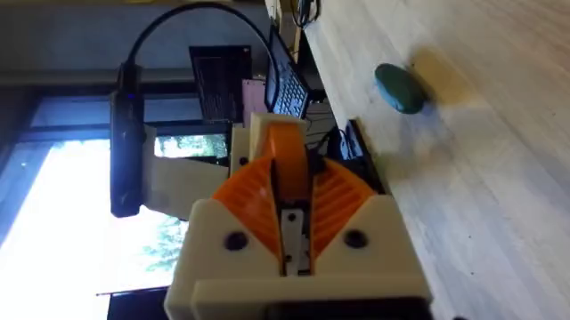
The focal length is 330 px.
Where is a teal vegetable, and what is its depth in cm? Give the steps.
Pixel: (400, 88)
Endpoints: (387, 101), (412, 73)
Size in pixels = sqrt((412 - 387)**2 + (101 - 73)**2) = 38 px
True size ~ 3.6 cm
Depth = focal length * true size / size in pixels = 330 * 3.6 / 38 = 31.3 cm
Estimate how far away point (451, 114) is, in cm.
29.2
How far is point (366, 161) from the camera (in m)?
0.459
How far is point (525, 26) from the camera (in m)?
0.218
